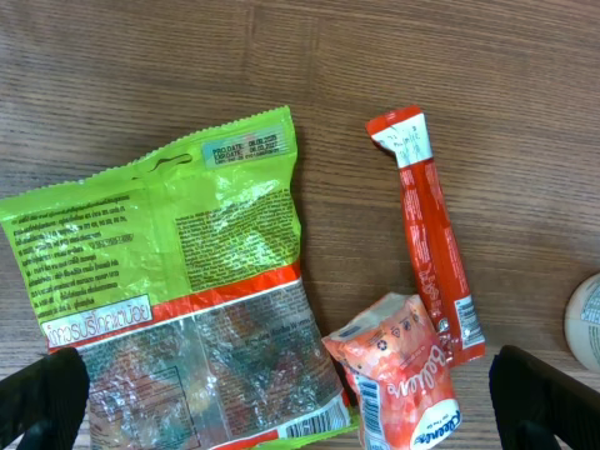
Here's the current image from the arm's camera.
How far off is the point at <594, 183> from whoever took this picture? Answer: Somewhere near 26.4 cm.
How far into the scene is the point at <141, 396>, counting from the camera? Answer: It's roughly 18.0 cm from the lens.
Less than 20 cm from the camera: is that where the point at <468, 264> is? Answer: No.
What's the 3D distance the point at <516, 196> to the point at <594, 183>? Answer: My estimate is 5.8 cm.
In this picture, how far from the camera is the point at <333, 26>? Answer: I'd say 23.1 cm.
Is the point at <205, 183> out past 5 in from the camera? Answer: Yes.
